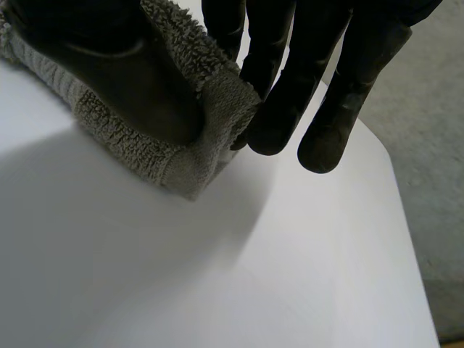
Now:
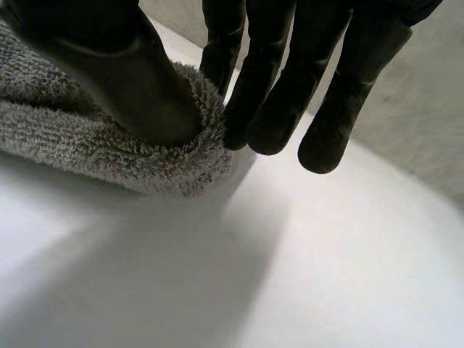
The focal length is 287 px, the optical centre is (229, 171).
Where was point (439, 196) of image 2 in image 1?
[376, 139]
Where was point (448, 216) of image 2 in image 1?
[373, 154]
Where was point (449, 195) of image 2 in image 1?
[385, 140]
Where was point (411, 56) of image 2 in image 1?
out of view
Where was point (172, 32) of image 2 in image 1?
out of view
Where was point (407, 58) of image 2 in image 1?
out of view
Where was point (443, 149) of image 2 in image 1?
[391, 92]
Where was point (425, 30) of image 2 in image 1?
out of view
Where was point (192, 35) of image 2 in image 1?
out of view
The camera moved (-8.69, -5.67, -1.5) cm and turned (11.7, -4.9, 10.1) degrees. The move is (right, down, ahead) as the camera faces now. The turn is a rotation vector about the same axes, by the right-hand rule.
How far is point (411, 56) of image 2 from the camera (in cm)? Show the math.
In image 1: out of view, so can't triangulate
Estimated depth ~ 54.2 cm
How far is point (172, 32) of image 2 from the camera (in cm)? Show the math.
In image 1: out of view, so can't triangulate
Estimated depth ~ 68.4 cm
